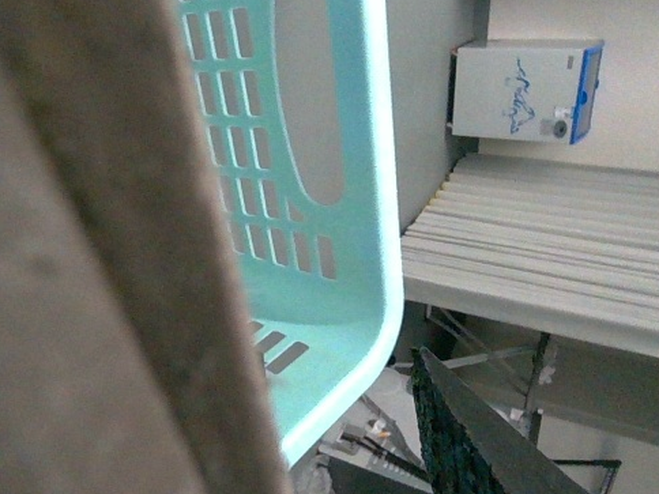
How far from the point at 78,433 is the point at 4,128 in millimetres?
48

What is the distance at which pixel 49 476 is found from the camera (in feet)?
0.261

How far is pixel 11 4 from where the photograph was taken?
7.8cm

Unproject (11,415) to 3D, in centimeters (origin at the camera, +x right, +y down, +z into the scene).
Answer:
(-4.6, 2.4, 7.6)

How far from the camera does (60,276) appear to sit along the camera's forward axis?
0.267 feet

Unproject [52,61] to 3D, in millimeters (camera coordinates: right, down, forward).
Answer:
(-43, -29, 82)

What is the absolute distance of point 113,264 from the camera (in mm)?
88

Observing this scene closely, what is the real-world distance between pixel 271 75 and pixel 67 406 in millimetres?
220

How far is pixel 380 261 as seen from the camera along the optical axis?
276 mm

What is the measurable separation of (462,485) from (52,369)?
63 millimetres

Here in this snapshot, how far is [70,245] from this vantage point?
3.27 inches

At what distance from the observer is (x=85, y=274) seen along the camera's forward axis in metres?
0.085

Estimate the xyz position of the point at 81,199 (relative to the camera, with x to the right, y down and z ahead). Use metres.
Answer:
(-0.040, -0.008, 0.085)

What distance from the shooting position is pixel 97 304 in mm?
86

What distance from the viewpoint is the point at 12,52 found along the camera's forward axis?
0.257 feet

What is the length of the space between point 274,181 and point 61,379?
22.0 cm
